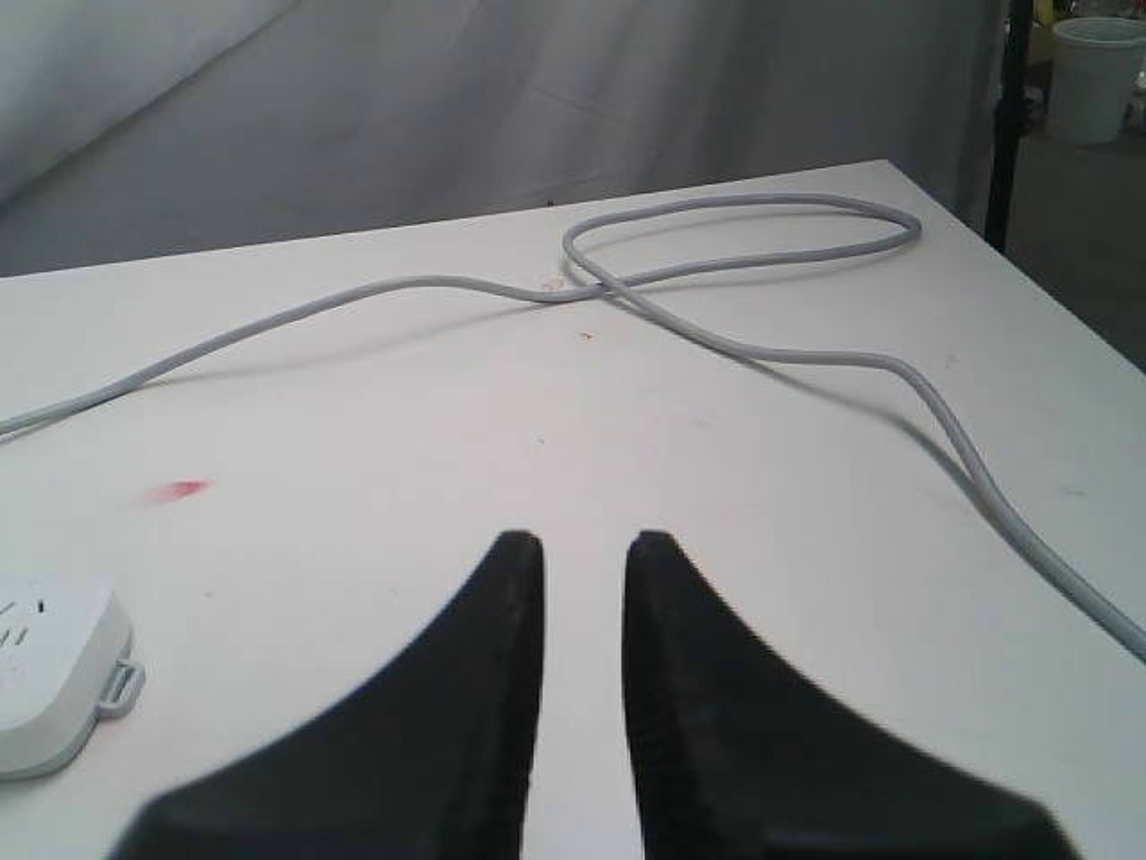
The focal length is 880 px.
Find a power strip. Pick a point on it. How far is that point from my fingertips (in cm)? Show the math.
Where the fingertips would meet: at (582, 638), depth ≈ 12.0 cm
Power strip: at (54, 672), depth ≈ 29.9 cm
Forward = object depth − fingertip depth = 29.9 − 12.0 = 17.9 cm
Right of the fingertips ≈ -17.4 cm
Down from the fingertips ≈ 6.1 cm
Total distance = √(forward² + right² + down²) = √(17.9² + (-17.4)² + 6.1²) = 25.7 cm
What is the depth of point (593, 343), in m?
0.50
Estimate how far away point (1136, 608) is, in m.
0.32
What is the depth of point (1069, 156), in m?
2.23
